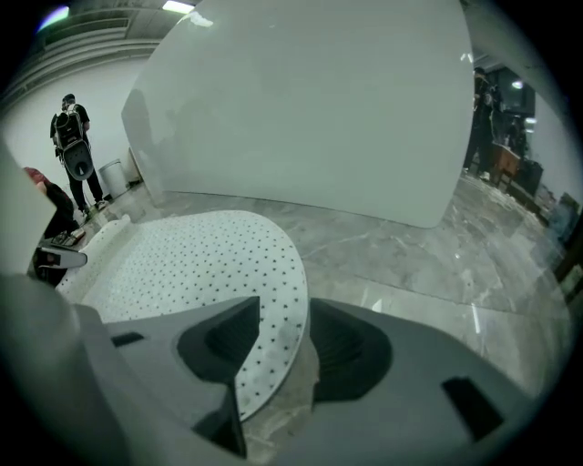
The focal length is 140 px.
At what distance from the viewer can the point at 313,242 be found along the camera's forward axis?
200mm

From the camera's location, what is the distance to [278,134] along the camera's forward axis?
21.4 centimetres

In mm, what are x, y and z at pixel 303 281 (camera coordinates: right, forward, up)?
(19, 150, -56)

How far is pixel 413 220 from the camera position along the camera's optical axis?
0.203m

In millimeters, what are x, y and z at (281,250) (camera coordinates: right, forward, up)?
(-8, 188, -25)

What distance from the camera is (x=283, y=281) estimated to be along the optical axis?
152 millimetres

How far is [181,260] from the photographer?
0.183m

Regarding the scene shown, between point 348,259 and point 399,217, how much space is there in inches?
5.90

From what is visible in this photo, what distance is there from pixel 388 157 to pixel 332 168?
92 millimetres

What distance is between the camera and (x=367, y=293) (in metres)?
0.132

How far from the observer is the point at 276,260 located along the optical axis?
0.574 feet

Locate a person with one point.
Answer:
(82, 115)

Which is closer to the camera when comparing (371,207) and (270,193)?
(371,207)

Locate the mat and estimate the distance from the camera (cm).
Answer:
[183, 265], 17.6 cm

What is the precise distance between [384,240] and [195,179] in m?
0.532

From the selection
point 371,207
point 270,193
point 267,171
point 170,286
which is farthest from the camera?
point 270,193

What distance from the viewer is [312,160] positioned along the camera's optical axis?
0.730 feet

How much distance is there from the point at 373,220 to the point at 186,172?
1.823 feet

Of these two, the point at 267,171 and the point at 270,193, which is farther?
the point at 270,193
